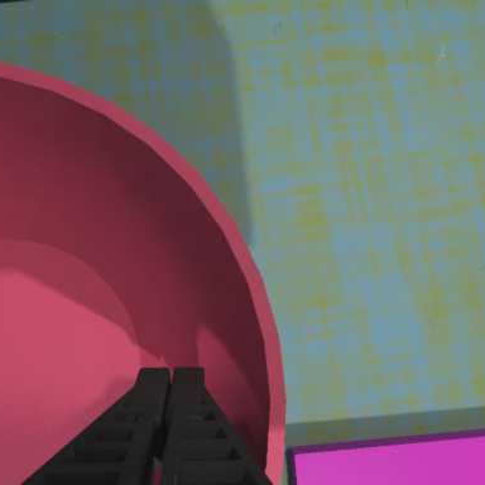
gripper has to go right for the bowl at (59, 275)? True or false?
False
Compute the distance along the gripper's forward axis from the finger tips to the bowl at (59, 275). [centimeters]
2.5 centimeters
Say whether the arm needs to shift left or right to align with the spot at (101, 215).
Left
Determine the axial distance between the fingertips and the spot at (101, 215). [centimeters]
2.0 centimeters
